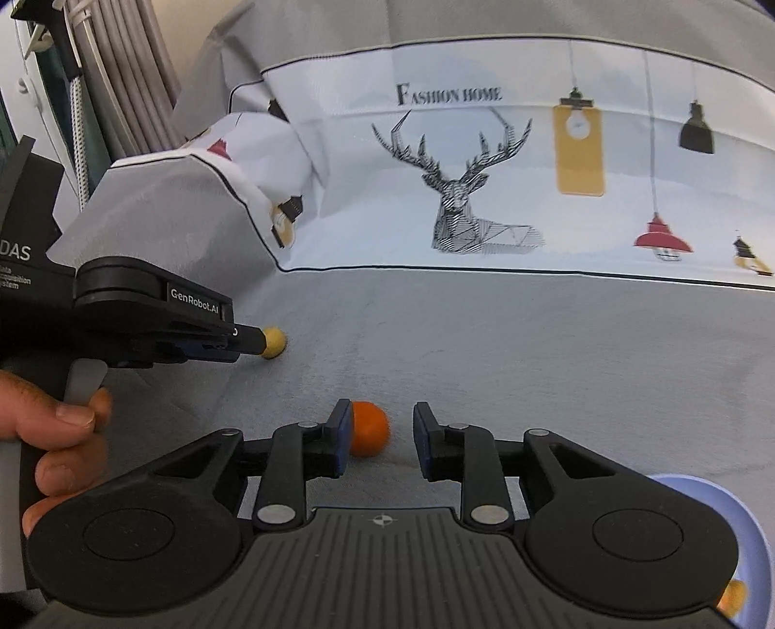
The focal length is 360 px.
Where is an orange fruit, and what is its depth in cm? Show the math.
Position in the image: (369, 420)
Edges: (368, 456), (371, 403)
Size in the image = sqrt((371 - 368)^2 + (456 - 403)^2) = 53 px
Physical size: about 3.5 cm
Distance from the camera = focal length * physical size / size in the image = 360 * 3.5 / 53 = 23.8 cm
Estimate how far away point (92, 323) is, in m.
0.117
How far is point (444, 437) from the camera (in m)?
0.105
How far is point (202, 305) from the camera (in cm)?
15.5
